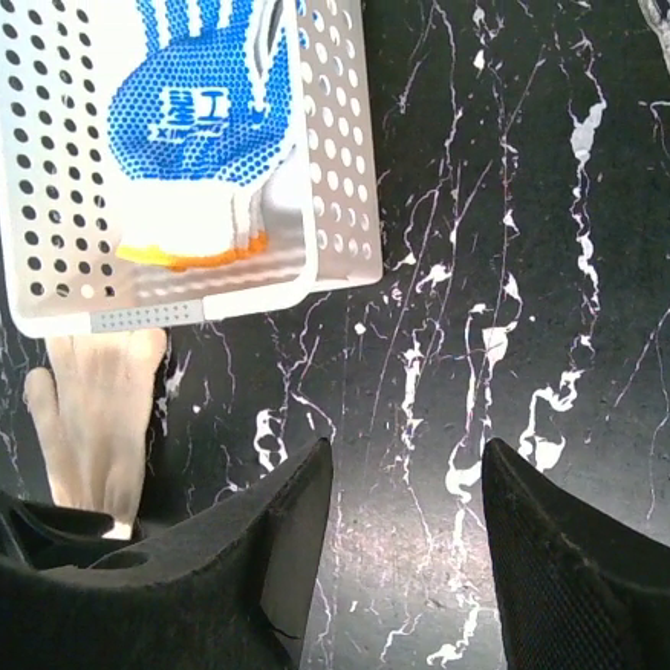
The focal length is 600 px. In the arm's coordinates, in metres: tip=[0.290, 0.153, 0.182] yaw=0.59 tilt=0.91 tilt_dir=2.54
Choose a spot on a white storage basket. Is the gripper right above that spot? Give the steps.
White storage basket: at (57, 57)
Spot straight below the gripper: (557, 402)
Offset right in the picture ≈ -0.296 m
Offset up in the picture ≈ 0.205 m
Picture right, in the arm's axes = (cos(yaw), sin(yaw)) = (cos(0.59), sin(0.59)) = (0.831, 0.556)
Picture up, in the arm's axes = (-sin(yaw), cos(yaw)) = (-0.556, 0.831)
Move = offset right × picture right + offset up × picture up = -0.296 × (0.831, 0.556) + 0.205 × (-0.556, 0.831) = (-0.360, 0.006) m
Goal = tip + move = (0.290, 0.153) + (-0.360, 0.006) = (-0.070, 0.159) m
Length of the move = √((-0.360)² + 0.006²) = 0.360 m
Lined up (within 0.02 m)? 0.360 ≥ 0.02, so no
